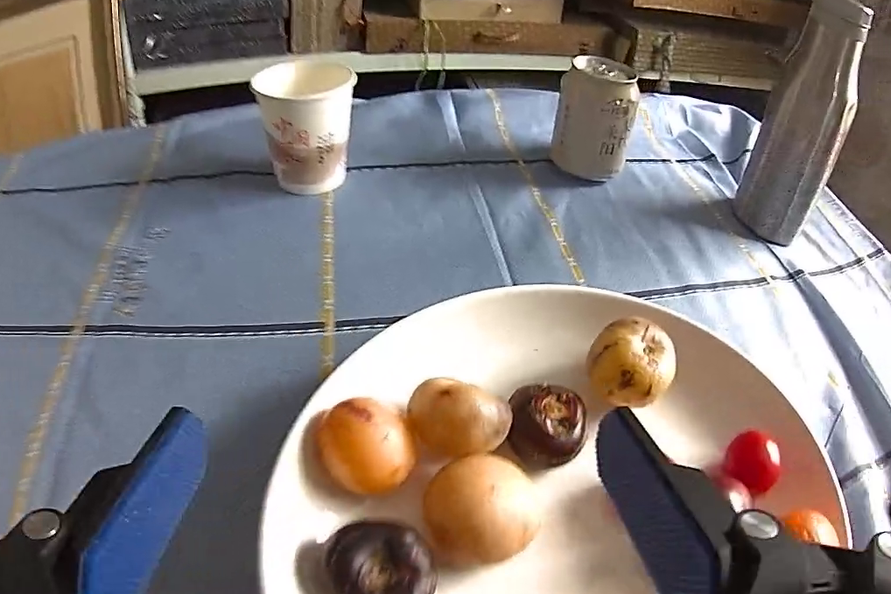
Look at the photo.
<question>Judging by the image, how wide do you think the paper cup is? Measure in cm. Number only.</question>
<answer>6.0</answer>
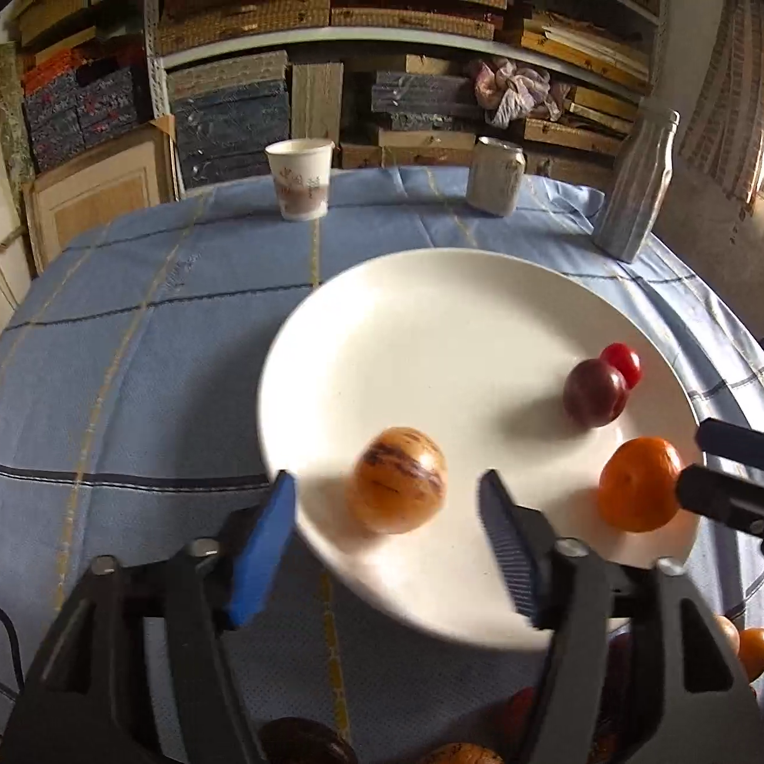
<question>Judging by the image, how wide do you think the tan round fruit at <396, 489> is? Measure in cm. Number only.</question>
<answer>4.0</answer>
